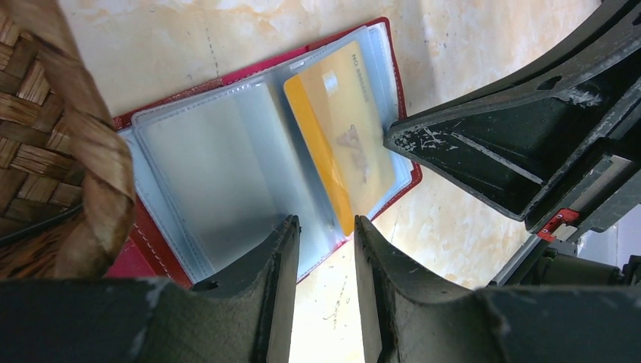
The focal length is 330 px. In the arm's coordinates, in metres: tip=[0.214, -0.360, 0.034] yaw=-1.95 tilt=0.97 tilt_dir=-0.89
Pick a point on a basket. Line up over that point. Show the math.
Basket: pixel (67, 196)
Going straight down, the gripper lands at: (300, 217)
Gap right in the image ≈ -0.094 m
Gap up in the image ≈ 0.016 m
Image right, in the arm's axes = (cos(yaw), sin(yaw)) = (cos(-1.95), sin(-1.95)) = (-0.370, -0.929)
Image up, in the arm's axes = (-sin(yaw), cos(yaw)) = (0.929, -0.370)
Move = gap right · image right + gap up · image up = -0.094 · (-0.370, -0.929) + 0.016 · (0.929, -0.370) = (0.050, 0.081) m
New position = tip + move = (0.214, -0.360) + (0.050, 0.081) = (0.264, -0.279) m
Distance to move = √(0.050² + 0.081²) = 0.095 m
Lined up before moving (within 0.02 m)? 0.095 ≥ 0.02, so no
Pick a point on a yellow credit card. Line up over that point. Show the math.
Yellow credit card: pixel (328, 91)
Going straight down, the gripper lands at: (300, 217)
Gap right in the image ≈ 0.007 m
Gap up in the image ≈ 0.062 m
Image right, in the arm's axes = (cos(yaw), sin(yaw)) = (cos(-1.95), sin(-1.95)) = (-0.370, -0.929)
Image up, in the arm's axes = (-sin(yaw), cos(yaw)) = (0.929, -0.370)
Move = gap right · image right + gap up · image up = 0.007 · (-0.370, -0.929) + 0.062 · (0.929, -0.370) = (0.055, -0.029) m
New position = tip + move = (0.214, -0.360) + (0.055, -0.029) = (0.269, -0.389) m
Distance to move = √(0.055² + (-0.029)²) = 0.062 m
Lined up before moving (within 0.02 m)? 0.062 ≥ 0.02, so no
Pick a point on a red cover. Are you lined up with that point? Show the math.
Red cover: pixel (145, 259)
Going straight down, the gripper lands at: (300, 217)
Gap right in the image ≈ -0.071 m
Gap up in the image ≈ -0.009 m
Image right, in the arm's axes = (cos(yaw), sin(yaw)) = (cos(-1.95), sin(-1.95)) = (-0.370, -0.929)
Image up, in the arm's axes = (-sin(yaw), cos(yaw)) = (0.929, -0.370)
Move = gap right · image right + gap up · image up = -0.071 · (-0.370, -0.929) + (-0.009) · (0.929, -0.370) = (0.018, 0.069) m
New position = tip + move = (0.214, -0.360) + (0.018, 0.069) = (0.232, -0.291) m
Distance to move = √(0.018² + 0.069²) = 0.071 m
Lined up (within 0.02 m)? 0.071 ≥ 0.02, so no
